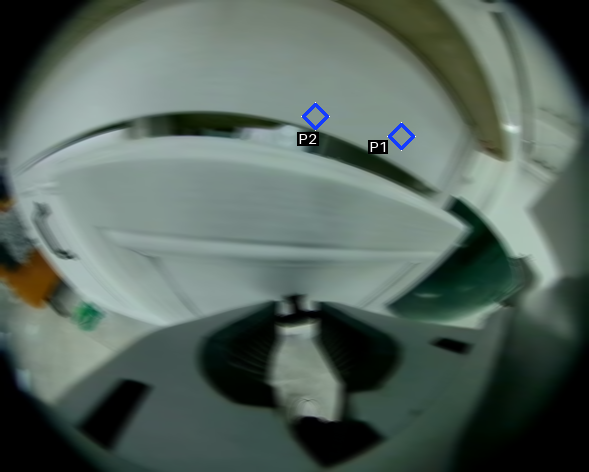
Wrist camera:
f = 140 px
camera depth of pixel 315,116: 0.069 m.
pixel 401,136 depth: 0.079 m.
